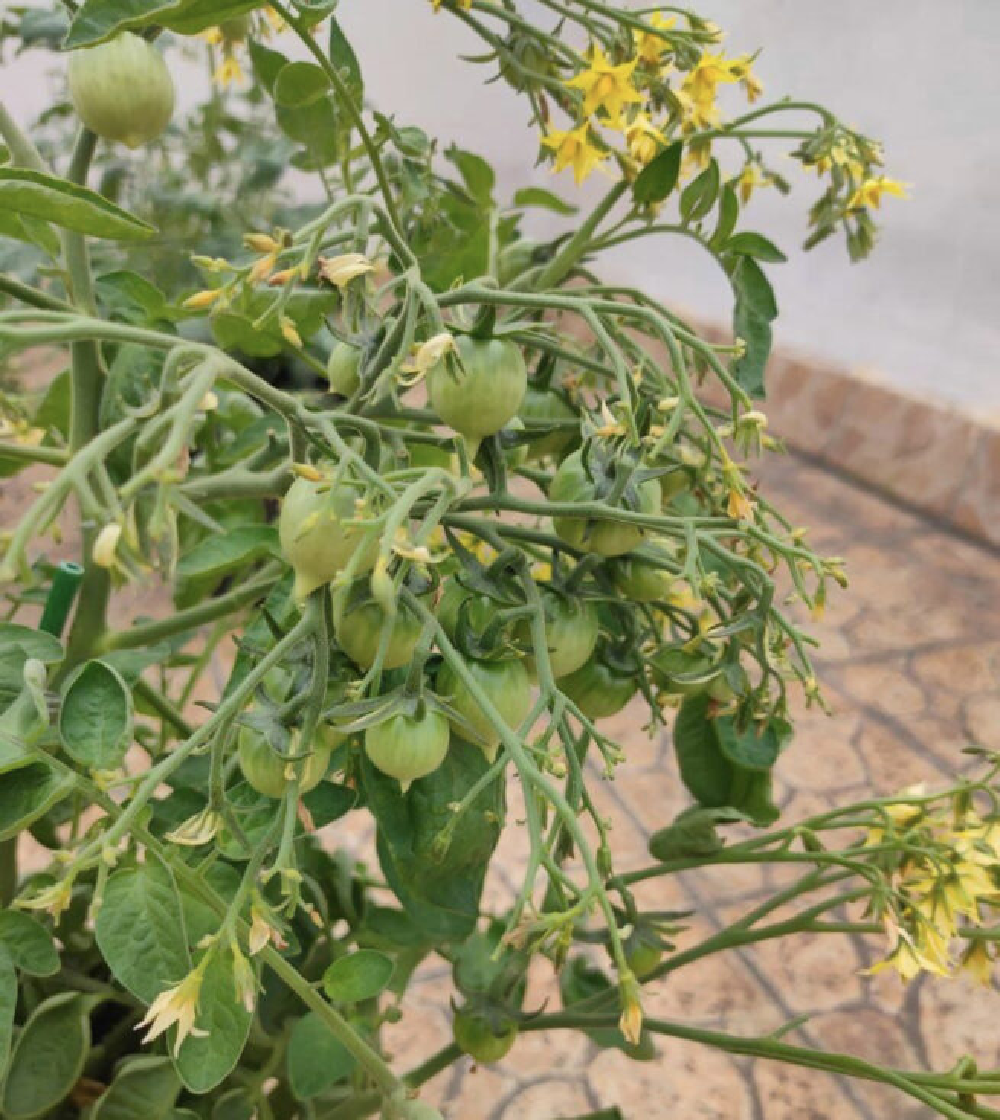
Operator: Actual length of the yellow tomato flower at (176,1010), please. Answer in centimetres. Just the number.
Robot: 2.5
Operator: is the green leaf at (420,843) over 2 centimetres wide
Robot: Yes.
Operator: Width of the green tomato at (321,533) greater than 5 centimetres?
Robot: No.
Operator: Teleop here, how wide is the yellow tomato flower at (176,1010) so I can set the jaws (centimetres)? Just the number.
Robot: 1.5
